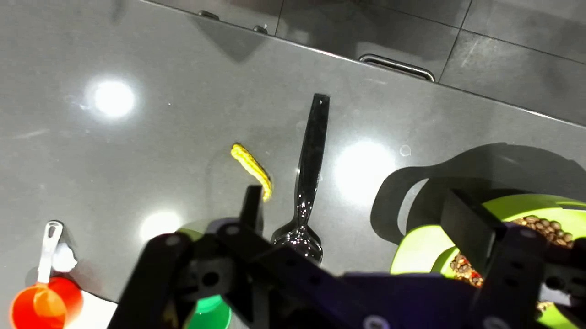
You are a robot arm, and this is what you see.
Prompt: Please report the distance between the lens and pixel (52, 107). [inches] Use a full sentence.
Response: The z-distance from the camera to pixel (52, 107) is 14.5 inches.

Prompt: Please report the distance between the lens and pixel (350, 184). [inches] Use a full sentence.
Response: The z-distance from the camera to pixel (350, 184) is 14.5 inches.

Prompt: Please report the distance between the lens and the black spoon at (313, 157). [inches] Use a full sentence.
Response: The z-distance from the camera to the black spoon at (313, 157) is 14.2 inches.

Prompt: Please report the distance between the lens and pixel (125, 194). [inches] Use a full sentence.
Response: The z-distance from the camera to pixel (125, 194) is 15.5 inches.

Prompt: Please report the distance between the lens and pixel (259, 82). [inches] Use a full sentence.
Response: The z-distance from the camera to pixel (259, 82) is 13.5 inches.

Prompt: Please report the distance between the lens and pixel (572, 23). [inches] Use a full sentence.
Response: The z-distance from the camera to pixel (572, 23) is 43.1 inches.

